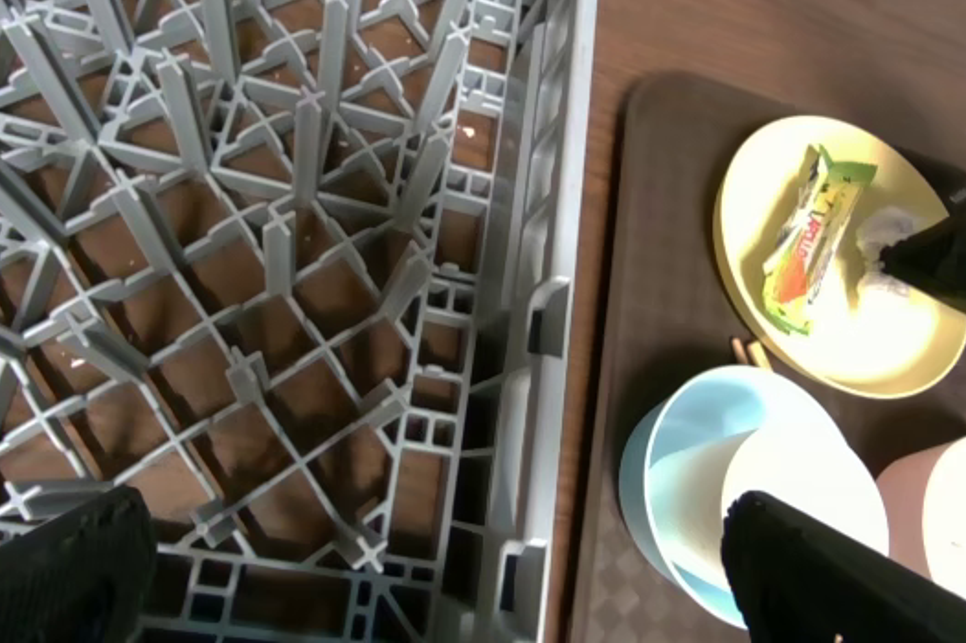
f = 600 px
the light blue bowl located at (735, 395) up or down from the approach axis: Down.
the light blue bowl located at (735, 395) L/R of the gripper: Right.
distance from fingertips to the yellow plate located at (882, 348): 15.5 inches.
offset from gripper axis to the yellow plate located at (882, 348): Right 11.1 inches / down 4.3 inches.
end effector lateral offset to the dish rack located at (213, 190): Left 4.2 inches.
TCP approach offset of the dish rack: 8.7 inches.
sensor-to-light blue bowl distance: 12.1 inches.
